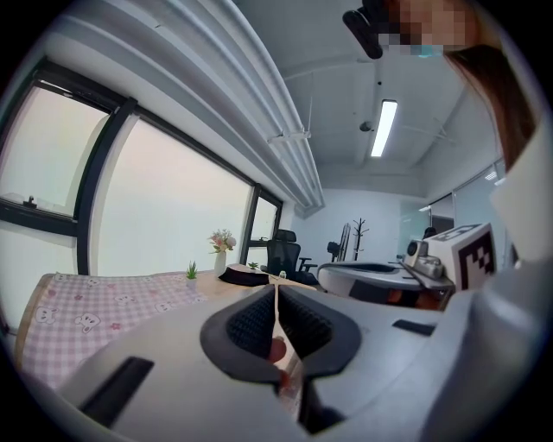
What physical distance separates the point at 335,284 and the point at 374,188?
3758mm

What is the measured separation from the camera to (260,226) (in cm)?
219.5

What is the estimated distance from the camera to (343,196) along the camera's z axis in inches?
123.83

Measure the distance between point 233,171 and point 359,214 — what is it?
296.7 centimetres

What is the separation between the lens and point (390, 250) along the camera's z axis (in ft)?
7.915

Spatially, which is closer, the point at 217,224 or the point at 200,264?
the point at 200,264

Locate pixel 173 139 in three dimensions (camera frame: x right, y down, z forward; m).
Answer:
(-0.880, -0.696, 0.830)

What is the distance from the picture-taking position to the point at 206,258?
4.311 feet

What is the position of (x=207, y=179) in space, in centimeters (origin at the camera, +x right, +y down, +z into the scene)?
(-71.6, -42.7, 123.6)

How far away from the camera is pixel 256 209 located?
191.5 cm

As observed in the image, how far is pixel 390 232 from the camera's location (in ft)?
8.186

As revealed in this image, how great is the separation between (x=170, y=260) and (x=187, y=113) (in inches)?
46.87

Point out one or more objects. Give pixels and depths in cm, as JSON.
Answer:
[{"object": "coat stand", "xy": [358, 238], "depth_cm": 264.9}, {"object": "ceiling strip light", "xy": [384, 128], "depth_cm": 134.8}]

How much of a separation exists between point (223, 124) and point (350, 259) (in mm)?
3275

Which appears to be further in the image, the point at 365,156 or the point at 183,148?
the point at 365,156

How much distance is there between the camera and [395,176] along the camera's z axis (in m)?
2.616

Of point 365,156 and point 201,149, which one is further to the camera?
point 365,156

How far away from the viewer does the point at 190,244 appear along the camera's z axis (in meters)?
1.137
